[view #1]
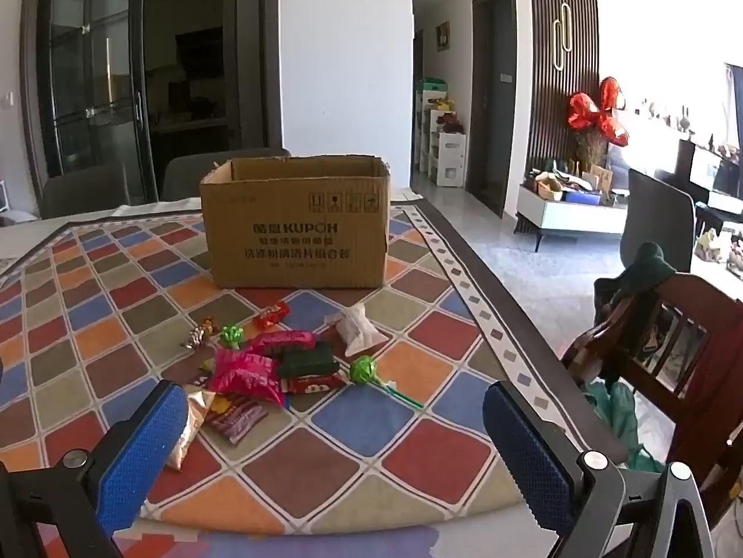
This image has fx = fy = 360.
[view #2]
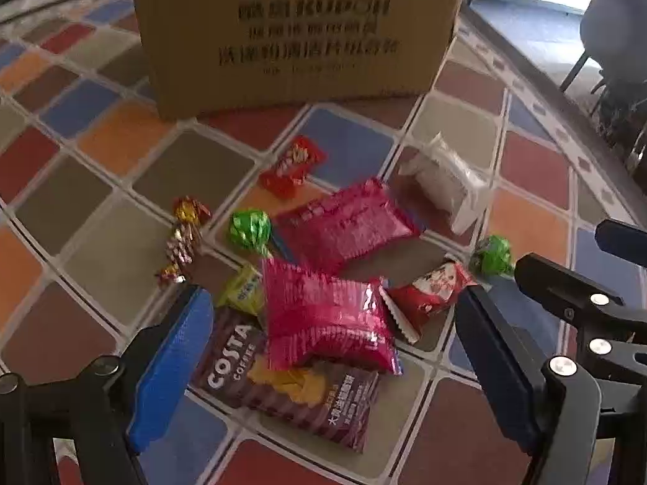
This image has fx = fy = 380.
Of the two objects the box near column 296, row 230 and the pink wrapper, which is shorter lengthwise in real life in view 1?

The pink wrapper.

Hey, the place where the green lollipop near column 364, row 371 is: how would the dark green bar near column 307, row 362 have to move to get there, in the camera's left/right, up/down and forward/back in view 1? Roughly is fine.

Right 2 inches, then down 0 inches, then forward 0 inches.

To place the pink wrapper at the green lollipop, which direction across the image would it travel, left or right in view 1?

Right.

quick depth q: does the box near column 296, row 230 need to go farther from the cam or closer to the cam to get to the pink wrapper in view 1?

Closer.

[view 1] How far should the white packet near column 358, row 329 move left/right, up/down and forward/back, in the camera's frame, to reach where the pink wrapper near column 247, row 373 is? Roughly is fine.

Left 4 inches, then down 1 inch, then back 3 inches.

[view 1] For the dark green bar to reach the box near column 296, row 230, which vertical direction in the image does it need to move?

Up.

